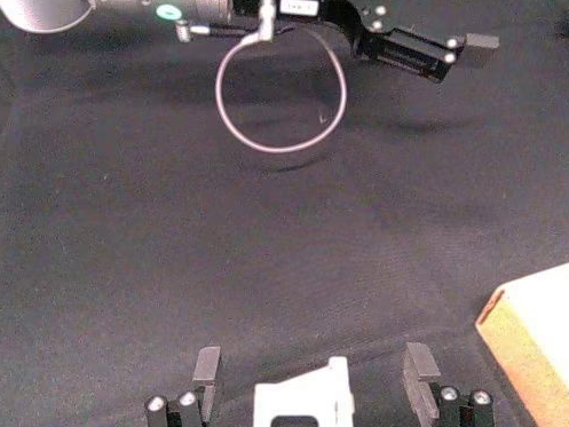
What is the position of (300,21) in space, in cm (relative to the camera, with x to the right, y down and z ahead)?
(0.9, -11.0, 25.6)

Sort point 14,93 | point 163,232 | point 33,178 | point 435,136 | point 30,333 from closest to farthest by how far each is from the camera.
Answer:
point 30,333, point 163,232, point 33,178, point 435,136, point 14,93

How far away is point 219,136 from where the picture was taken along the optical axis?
0.334 metres

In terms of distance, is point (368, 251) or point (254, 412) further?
point (368, 251)

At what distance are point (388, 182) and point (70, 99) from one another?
0.261 m

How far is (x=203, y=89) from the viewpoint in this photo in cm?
37.1

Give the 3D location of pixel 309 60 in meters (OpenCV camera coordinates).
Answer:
(0.022, -0.136, 0.397)

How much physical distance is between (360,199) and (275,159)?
2.64 inches

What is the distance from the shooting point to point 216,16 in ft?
0.847

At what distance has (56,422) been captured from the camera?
20.8 centimetres

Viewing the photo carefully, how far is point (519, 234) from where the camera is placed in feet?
0.919

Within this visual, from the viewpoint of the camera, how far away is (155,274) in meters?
0.259

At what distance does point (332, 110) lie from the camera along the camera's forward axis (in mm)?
353

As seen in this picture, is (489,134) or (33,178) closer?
(33,178)

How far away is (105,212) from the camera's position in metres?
0.288

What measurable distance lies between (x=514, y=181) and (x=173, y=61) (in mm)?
294

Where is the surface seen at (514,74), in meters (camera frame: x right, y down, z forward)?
(0.199, -0.120, 0.388)

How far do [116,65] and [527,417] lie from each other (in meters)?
0.389

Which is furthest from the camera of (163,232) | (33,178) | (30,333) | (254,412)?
(33,178)

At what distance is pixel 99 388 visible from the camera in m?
0.218

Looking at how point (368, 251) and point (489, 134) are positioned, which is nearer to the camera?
point (368, 251)

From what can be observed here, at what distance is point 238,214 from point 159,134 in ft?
0.327

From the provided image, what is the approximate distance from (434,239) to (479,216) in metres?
0.037
